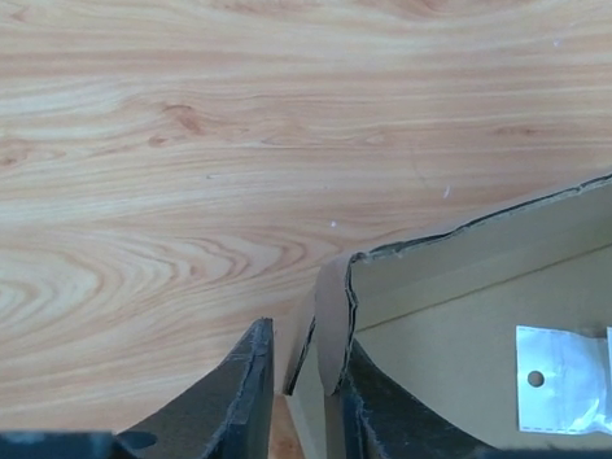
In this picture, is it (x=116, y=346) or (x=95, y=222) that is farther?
(x=95, y=222)

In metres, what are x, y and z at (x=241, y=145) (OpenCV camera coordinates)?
(-0.034, -0.044, 0.301)

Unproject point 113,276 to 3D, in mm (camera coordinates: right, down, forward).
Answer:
(-93, 23, 270)

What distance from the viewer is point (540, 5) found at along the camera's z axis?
0.353 meters

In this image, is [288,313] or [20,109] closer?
[288,313]

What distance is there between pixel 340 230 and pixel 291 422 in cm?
9.8

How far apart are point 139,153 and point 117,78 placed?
48 millimetres

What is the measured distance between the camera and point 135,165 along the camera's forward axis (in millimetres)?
292

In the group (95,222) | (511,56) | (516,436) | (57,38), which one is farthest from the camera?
(511,56)

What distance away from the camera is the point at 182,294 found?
0.270m

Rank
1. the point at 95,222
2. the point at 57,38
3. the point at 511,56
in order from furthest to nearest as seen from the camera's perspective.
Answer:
the point at 511,56
the point at 57,38
the point at 95,222

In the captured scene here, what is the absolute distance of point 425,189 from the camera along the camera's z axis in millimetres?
301

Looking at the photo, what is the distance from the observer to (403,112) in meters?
0.317

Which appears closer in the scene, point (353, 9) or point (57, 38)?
point (57, 38)

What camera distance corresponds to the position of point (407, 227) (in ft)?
0.957

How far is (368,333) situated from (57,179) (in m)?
0.174

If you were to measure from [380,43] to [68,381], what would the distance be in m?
0.247

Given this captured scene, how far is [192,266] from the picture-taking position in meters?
0.275

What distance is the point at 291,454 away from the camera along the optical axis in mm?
247

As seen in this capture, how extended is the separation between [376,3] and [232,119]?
117 mm

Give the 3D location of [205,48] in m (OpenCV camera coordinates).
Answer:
(-0.056, -0.101, 0.321)

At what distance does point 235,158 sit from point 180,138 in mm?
31

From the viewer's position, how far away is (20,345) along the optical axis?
0.254 m
